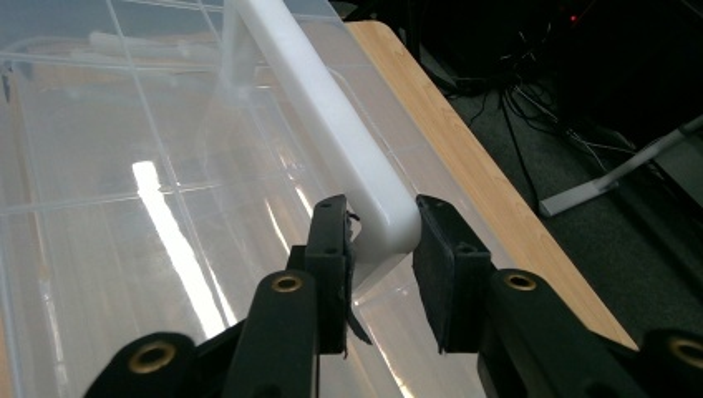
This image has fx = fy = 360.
point (528, 70) z-depth	5.7 feet
point (456, 151) depth (from camera)	1.5 feet
range to point (609, 242)	4.6 feet
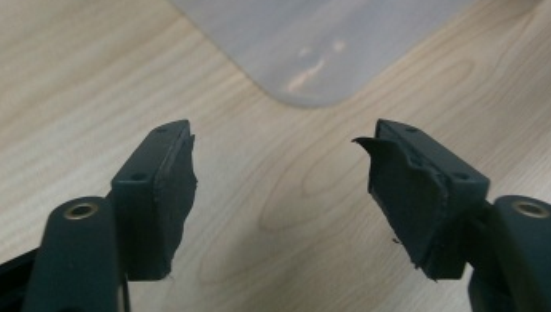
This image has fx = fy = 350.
the box at (320, 26) z-depth	0.6 feet
point (16, 32) depth (from camera)	0.6 feet
range to point (393, 52)	0.6 feet
